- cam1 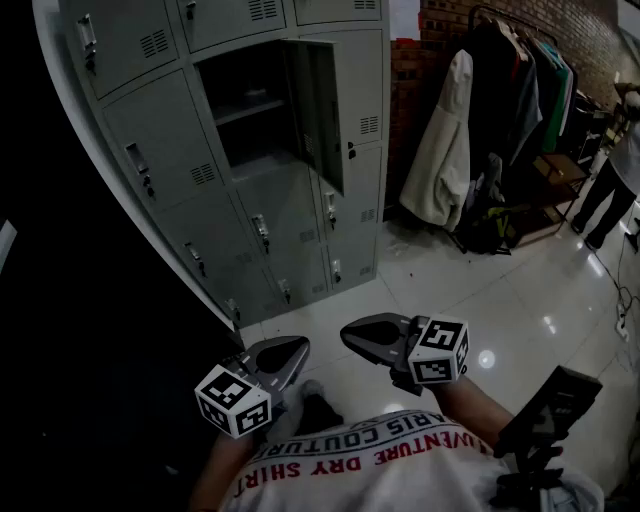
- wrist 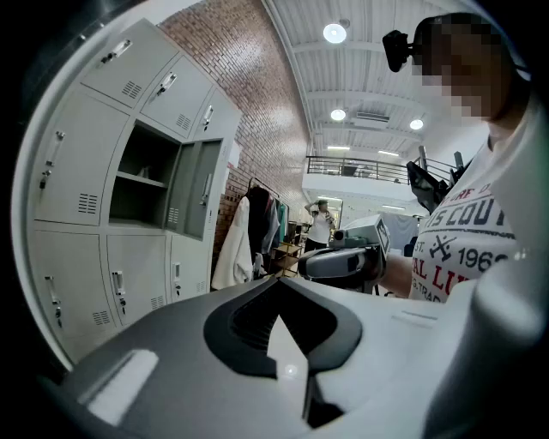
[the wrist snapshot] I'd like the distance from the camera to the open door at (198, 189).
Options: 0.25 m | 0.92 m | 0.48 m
0.48 m
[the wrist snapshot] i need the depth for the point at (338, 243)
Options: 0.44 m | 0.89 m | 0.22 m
0.22 m
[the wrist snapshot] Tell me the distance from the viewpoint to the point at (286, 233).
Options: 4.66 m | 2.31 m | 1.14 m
2.31 m
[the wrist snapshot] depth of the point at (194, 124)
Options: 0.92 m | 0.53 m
0.53 m
